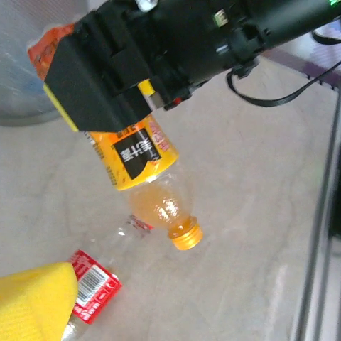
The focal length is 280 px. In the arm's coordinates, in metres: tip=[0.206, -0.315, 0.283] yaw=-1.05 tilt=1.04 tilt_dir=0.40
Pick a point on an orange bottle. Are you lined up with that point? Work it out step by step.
Orange bottle: at (159, 204)
Where the gripper would land if lowered vertically: (167, 329)
Offset right in the image ≈ -0.022 m
Offset up in the image ≈ 0.083 m
Image right, in the arm's axes = (cos(yaw), sin(yaw)) = (cos(-1.05), sin(-1.05)) = (0.498, -0.867)
Image up, in the arm's axes = (-sin(yaw), cos(yaw)) = (0.867, 0.498)
Move = offset right × image right + offset up × image up = -0.022 × (0.498, -0.867) + 0.083 × (0.867, 0.498) = (0.061, 0.060) m
Target = tip + move = (0.206, -0.315) + (0.061, 0.060) = (0.267, -0.255) m
Distance to move = √(0.061² + 0.060²) = 0.086 m
Lined up (within 0.02 m)? 0.086 ≥ 0.02, so no
